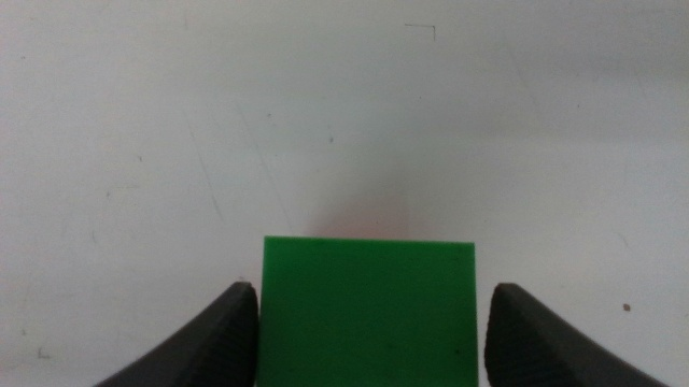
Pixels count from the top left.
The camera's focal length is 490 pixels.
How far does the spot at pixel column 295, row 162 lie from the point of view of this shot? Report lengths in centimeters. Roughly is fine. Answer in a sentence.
Seen from the camera, the spot at pixel column 295, row 162 lies at a depth of 21 centimeters.
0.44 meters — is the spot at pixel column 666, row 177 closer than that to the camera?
yes
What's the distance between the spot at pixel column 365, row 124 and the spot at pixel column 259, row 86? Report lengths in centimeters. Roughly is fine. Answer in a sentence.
A string stretched from the spot at pixel column 365, row 124 to the spot at pixel column 259, row 86 would measure 5 centimeters.
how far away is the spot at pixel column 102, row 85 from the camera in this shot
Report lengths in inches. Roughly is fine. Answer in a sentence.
From the lens, the spot at pixel column 102, row 85 is about 8 inches away.
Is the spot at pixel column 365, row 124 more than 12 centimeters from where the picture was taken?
yes
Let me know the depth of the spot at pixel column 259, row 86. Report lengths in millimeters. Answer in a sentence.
The spot at pixel column 259, row 86 appears at a camera distance of 215 millimeters.
